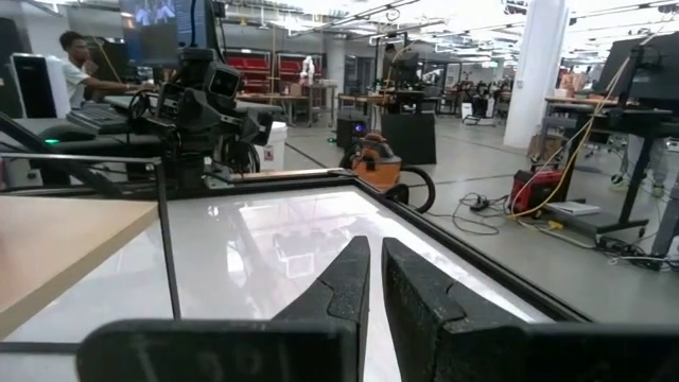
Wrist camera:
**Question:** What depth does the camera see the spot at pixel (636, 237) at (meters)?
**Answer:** approximately 2.161 meters

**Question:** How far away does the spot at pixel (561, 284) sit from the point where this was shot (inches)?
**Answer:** approximately 68.3 inches

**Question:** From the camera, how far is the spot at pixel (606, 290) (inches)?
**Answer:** approximately 67.4 inches

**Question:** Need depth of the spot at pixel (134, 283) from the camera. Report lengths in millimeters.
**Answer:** approximately 417 millimeters

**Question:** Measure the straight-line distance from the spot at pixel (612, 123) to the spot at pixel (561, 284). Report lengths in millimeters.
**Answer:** approximately 1062 millimeters

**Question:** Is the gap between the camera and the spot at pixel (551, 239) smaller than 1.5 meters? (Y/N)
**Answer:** N

